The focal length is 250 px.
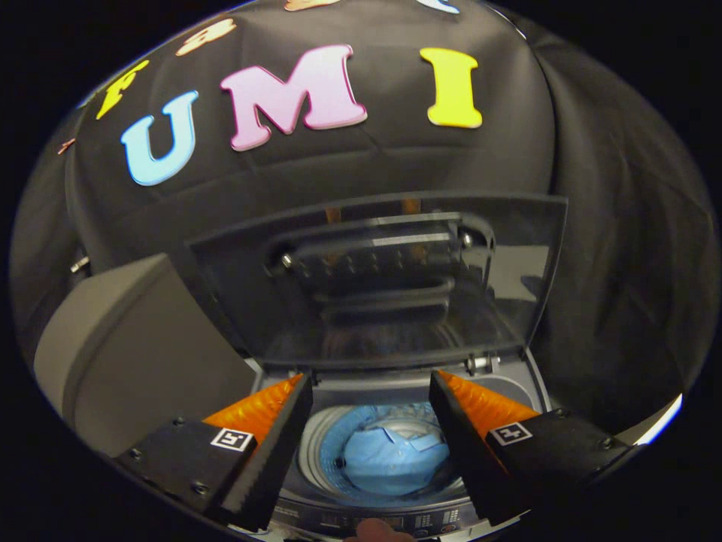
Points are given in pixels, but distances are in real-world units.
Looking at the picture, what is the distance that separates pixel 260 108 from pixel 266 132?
0.09 meters

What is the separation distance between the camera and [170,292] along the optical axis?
8.91 inches

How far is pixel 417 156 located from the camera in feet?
1.86

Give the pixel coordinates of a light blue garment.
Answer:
(394, 459)

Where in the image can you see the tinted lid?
(379, 278)

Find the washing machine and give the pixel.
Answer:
(344, 502)

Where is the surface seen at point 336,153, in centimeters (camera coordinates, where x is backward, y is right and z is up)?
(-55.6, -6.3, 34.1)

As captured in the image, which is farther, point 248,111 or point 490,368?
point 248,111

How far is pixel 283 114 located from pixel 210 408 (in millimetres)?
706

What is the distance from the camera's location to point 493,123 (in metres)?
0.50

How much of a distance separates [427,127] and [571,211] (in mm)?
511

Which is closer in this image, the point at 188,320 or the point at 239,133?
the point at 188,320

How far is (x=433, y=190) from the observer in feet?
2.03

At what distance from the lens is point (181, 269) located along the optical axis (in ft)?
2.38

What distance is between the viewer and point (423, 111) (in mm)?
489

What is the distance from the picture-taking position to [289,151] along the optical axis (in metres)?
0.54

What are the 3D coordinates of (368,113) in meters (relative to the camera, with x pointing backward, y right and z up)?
(-0.495, 0.016, 0.453)

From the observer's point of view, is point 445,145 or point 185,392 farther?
point 445,145

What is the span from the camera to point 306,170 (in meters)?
0.58

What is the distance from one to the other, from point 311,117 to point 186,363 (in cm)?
63.4
